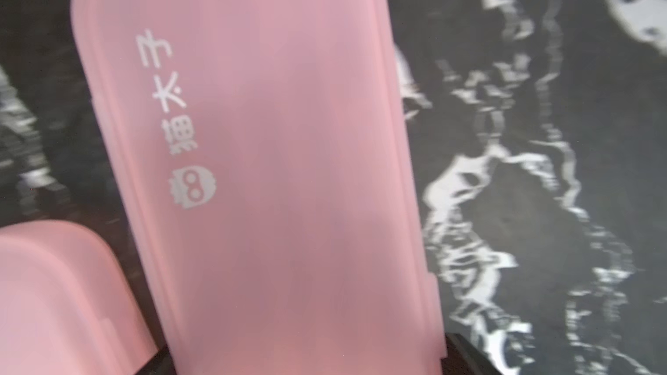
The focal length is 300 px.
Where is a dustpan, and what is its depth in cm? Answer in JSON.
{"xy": [231, 30], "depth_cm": 8.5}
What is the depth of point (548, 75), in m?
0.100
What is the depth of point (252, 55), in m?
0.087
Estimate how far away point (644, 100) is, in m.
0.103
